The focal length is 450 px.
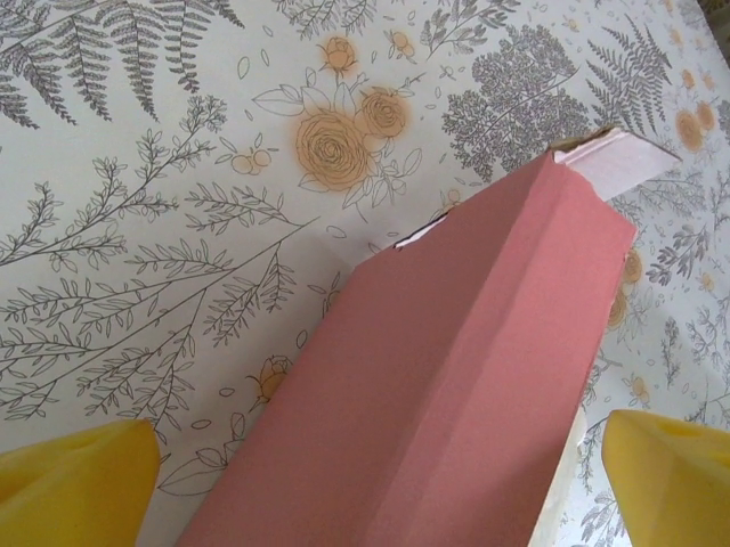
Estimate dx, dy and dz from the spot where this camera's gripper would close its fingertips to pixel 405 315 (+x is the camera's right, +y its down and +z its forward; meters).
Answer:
(0.007, -0.024, 0.019)

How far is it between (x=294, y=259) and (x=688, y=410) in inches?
12.74

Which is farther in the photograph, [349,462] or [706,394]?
[706,394]

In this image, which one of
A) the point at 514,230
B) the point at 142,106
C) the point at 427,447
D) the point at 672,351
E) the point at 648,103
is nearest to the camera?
the point at 427,447

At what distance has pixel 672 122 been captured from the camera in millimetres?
394

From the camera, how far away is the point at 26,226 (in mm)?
164

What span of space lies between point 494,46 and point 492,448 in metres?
0.30

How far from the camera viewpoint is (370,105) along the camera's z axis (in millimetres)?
245

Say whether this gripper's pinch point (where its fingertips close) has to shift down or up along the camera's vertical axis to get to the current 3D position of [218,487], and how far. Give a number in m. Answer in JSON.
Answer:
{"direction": "down", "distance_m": 0.048}

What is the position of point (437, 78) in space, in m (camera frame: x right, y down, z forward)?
(0.042, -0.120, 0.271)

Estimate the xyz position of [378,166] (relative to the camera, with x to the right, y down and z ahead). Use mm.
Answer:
(5, -58, 240)

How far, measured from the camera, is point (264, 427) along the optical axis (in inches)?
6.65

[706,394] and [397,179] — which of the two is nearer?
[397,179]

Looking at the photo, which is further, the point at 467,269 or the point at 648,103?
the point at 648,103

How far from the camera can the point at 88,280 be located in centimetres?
17.0

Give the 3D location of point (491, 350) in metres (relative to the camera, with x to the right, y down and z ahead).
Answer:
(0.022, 0.014, 0.080)

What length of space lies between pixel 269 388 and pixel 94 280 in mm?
82

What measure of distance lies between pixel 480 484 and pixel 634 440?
34 millimetres

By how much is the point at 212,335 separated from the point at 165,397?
0.03 m

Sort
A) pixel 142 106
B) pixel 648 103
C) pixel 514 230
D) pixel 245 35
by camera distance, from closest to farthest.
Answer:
pixel 514 230, pixel 142 106, pixel 245 35, pixel 648 103

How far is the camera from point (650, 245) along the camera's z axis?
13.65 inches

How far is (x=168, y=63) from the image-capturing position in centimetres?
19.8

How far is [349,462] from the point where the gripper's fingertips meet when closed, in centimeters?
1.1

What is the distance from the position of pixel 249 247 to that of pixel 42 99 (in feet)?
0.32

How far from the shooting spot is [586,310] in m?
0.09

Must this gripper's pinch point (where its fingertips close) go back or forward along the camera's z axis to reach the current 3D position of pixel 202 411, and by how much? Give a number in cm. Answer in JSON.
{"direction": "forward", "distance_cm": 8.7}

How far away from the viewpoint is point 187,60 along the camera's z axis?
202mm
